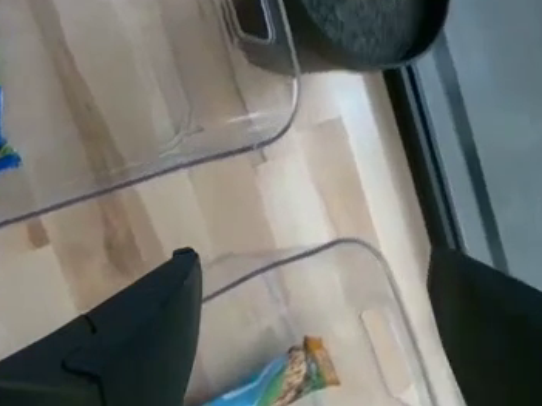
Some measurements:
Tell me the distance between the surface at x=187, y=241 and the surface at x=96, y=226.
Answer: About 55 mm, straight-line.
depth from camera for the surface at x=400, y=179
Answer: Close to 405 mm.
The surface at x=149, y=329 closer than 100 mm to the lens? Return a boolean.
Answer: True
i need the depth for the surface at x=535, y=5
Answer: 2243 mm.
